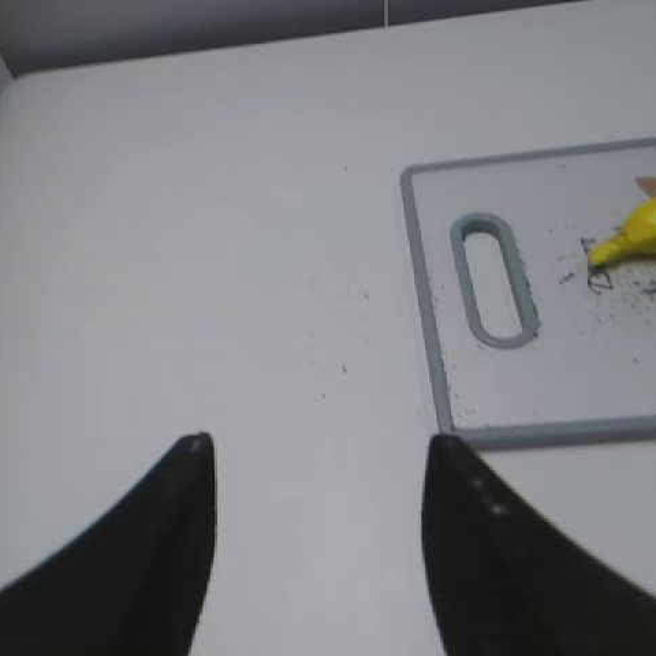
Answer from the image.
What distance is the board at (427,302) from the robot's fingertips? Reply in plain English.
The board at (427,302) sits 0.317 m from the gripper's fingertips.

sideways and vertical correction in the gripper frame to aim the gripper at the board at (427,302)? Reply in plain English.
Aligning the claw with the board at (427,302) in the gripper's own frame takes 0.072 m to the right and 0.074 m down.

